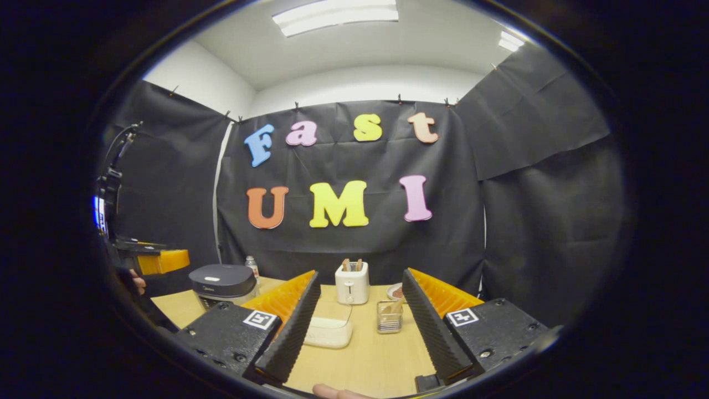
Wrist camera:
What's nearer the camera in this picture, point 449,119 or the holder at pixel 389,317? the holder at pixel 389,317
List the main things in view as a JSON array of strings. ["gripper fingers", "wooden table", "white toaster-shaped container", "wire rack", "white oblong object", "dark rounded box-like object", "colorful letters", "black cloth backdrop", "ceiling lights"]
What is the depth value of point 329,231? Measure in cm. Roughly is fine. around 105 cm
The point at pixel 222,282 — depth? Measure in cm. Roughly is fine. around 39 cm
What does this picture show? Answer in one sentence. A gripper with two black and orange fingers is over a wooden table holding a few small items, in front of a black cloth backdrop with colorful letters on it.
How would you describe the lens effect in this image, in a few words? Wide fisheye view with dark edges
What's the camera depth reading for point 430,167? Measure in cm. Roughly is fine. around 104 cm
